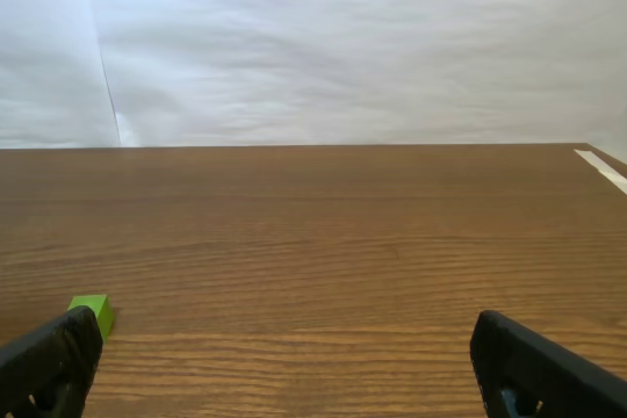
Input: What side-to-side motion aligns the claw with the green cube (centimetres)? Tell me briefly.
Output: 15.7 centimetres to the left, roughly.
Input: How much approach distance remains between the fingertips and the green cube (centimetres)? Tell me briefly.
Output: Around 13.4 centimetres forward.
